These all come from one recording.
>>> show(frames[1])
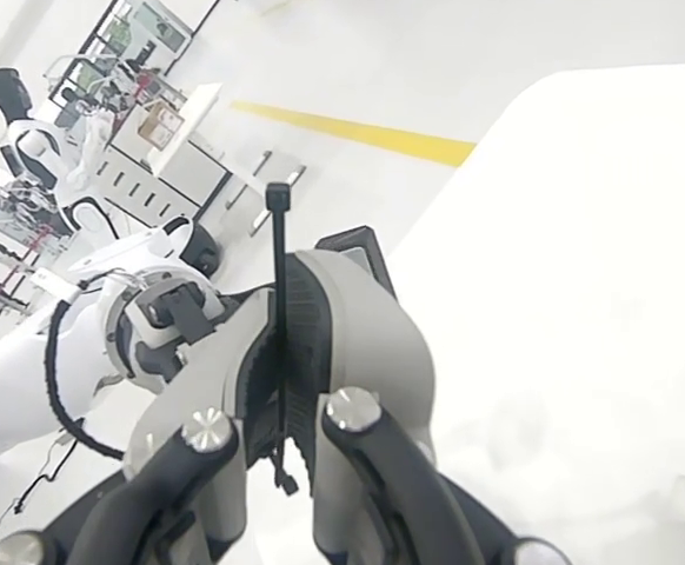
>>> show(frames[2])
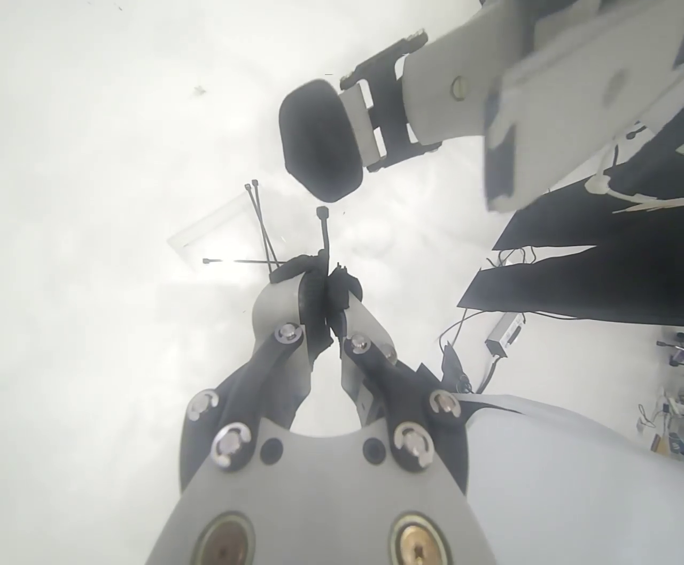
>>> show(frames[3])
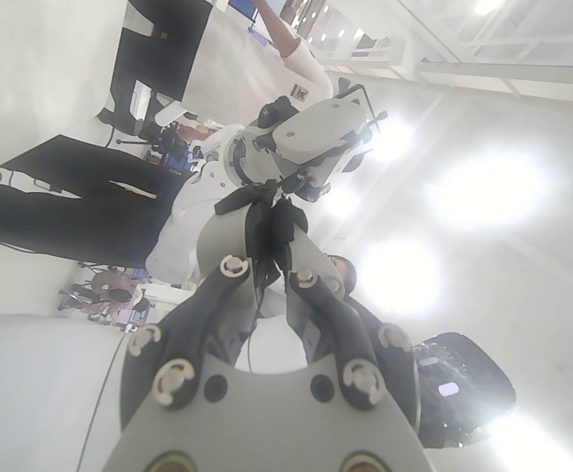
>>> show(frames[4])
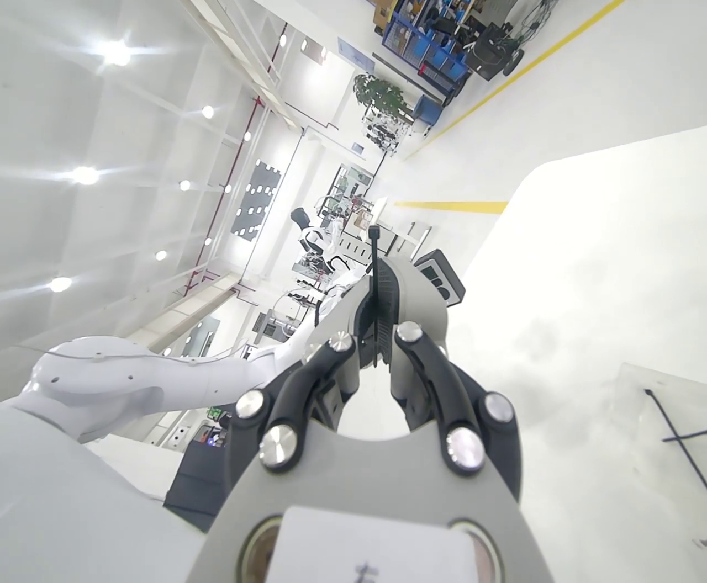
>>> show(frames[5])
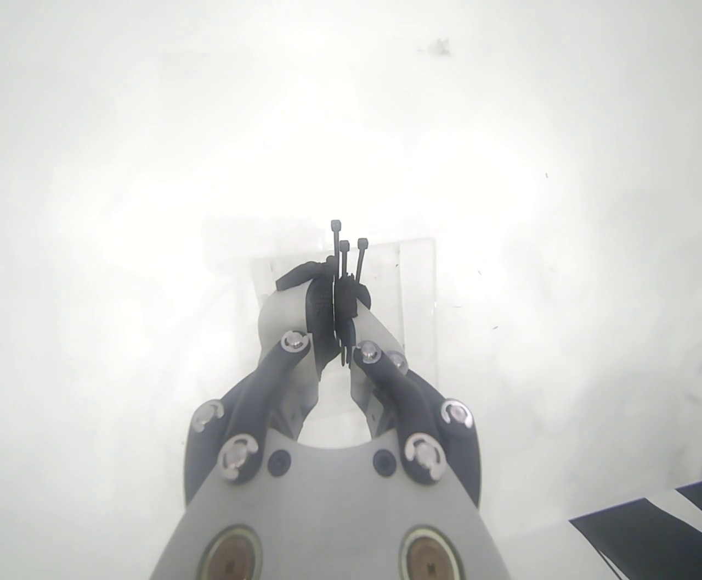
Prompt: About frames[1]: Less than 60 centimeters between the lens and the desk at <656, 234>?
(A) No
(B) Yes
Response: (B)

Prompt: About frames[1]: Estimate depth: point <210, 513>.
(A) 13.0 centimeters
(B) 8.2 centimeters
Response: (B)

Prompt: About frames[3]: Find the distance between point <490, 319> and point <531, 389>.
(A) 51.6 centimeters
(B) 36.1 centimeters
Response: (A)

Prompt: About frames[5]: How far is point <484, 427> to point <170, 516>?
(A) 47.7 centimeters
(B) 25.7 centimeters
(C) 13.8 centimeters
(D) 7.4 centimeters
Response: (B)

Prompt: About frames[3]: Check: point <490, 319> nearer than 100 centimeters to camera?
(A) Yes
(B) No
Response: (B)

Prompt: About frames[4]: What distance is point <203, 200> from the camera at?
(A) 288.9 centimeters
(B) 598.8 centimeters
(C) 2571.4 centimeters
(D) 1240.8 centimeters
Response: (B)

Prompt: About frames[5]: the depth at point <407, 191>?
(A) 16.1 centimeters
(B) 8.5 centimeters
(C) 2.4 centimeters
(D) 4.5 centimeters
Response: (A)

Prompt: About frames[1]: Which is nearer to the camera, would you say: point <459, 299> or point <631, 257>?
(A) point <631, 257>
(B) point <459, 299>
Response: (A)

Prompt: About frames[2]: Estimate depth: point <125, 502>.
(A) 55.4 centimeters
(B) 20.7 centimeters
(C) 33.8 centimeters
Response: (B)

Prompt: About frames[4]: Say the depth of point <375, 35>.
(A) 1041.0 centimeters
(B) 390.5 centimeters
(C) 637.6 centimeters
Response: (B)

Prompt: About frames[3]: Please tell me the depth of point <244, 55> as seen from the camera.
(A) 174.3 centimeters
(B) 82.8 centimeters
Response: (B)

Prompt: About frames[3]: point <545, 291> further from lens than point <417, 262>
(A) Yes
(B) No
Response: (B)

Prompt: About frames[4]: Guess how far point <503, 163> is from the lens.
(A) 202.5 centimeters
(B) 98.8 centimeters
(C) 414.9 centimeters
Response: (A)

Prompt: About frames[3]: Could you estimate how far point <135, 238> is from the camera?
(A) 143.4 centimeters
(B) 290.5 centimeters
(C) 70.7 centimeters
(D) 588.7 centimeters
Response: (C)

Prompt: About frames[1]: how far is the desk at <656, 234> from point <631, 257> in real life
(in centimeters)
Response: 2.3 centimeters

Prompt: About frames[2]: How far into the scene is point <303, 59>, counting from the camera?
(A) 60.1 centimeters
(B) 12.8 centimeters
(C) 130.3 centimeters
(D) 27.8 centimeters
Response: (D)

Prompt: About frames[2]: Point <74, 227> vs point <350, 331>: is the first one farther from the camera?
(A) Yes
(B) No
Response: (A)

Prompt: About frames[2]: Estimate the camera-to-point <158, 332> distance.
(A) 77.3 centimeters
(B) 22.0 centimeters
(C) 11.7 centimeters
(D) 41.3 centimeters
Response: (B)

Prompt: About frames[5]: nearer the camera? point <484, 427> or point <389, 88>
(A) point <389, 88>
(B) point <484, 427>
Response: (A)

